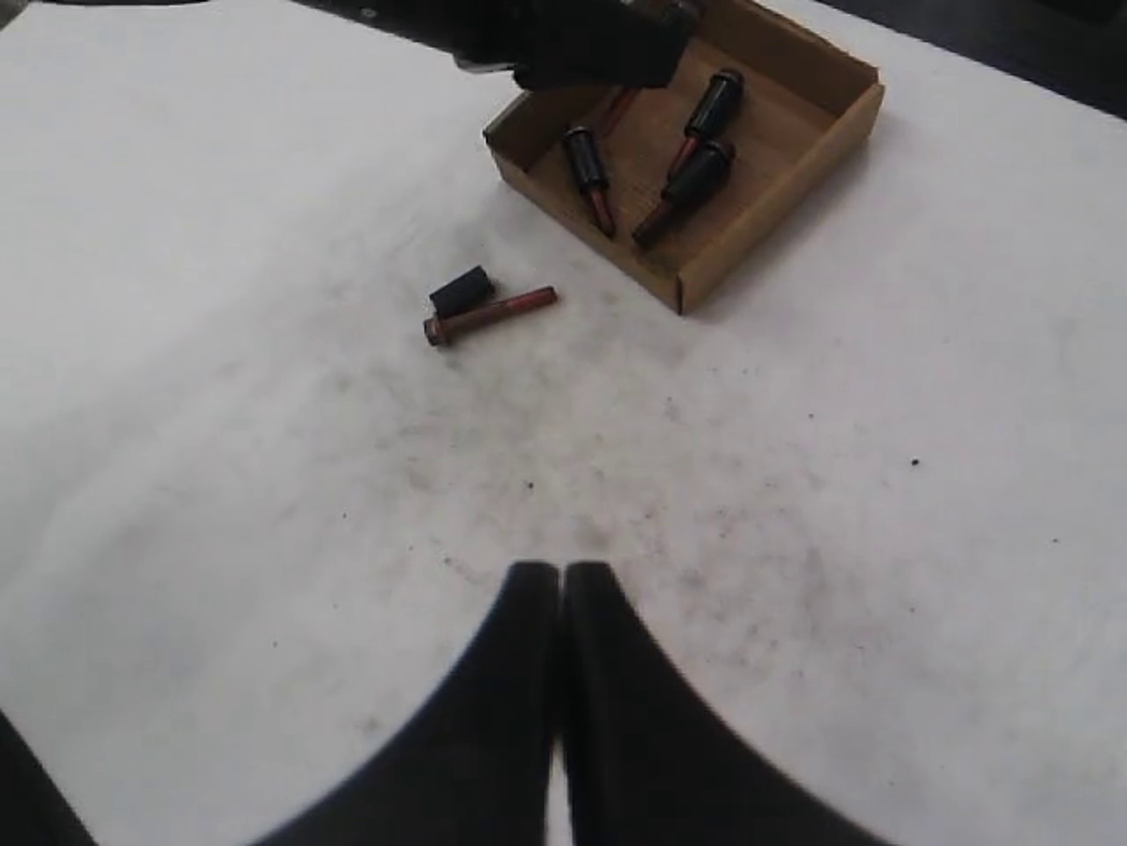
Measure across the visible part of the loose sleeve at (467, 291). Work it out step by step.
Physical size ~ 3.5 cm
Edge pixels: (433, 312), (489, 279)
Size in the image = sqrt((489 - 433)**2 + (312 - 279)**2) = 65 px
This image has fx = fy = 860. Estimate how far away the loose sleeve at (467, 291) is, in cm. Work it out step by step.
Distance from the camera = focal length * physical size / size in the image = 860 * 3.5 / 65 = 46.3 cm
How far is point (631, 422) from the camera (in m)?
0.435
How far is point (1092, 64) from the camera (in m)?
0.463
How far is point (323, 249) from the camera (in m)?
0.520
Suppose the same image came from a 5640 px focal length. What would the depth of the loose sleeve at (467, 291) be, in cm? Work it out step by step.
Distance from the camera = focal length * physical size / size in the image = 5640 * 3.5 / 65 = 303.7 cm
